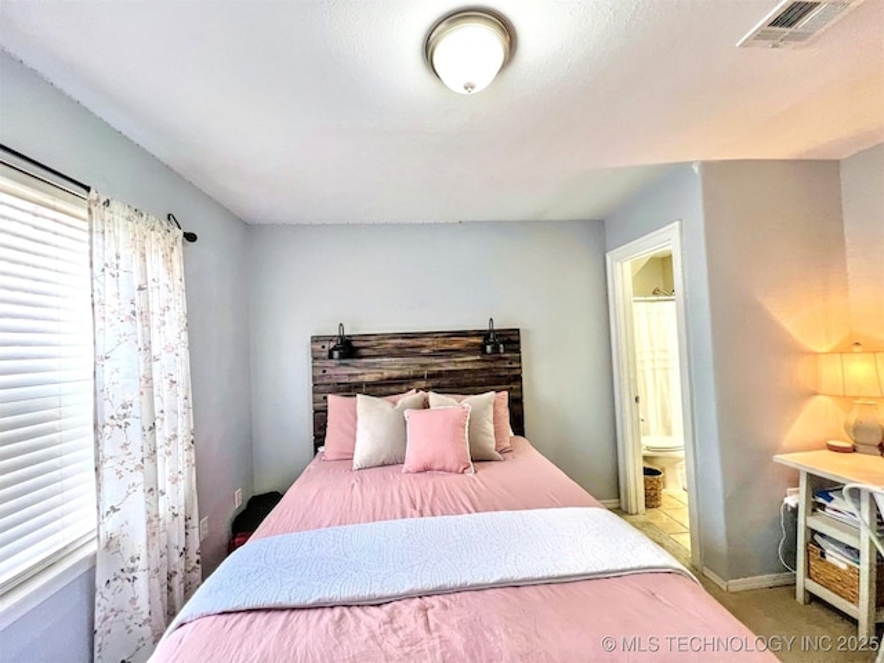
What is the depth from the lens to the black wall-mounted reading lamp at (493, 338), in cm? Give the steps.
Edge pixels: (489, 318), (504, 352)
True span across the line of sight ≈ 30.0 cm
Span in pixels = sqrt((504 - 489)^2 + (352 - 318)^2) = 37 px
Focal length ≈ 380 px
Distance = focal length * true span / span in pixels = 380 * 30.0 / 37 = 308.1 cm
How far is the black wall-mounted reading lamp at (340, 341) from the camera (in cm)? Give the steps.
Edge pixels: (343, 323), (329, 359)
True span across the line of sight ≈ 29.7 cm
Span in pixels = sqrt((343 - 329)^2 + (359 - 323)^2) = 39 px
Distance = focal length * true span / span in pixels = 380 * 29.7 / 39 = 289.4 cm
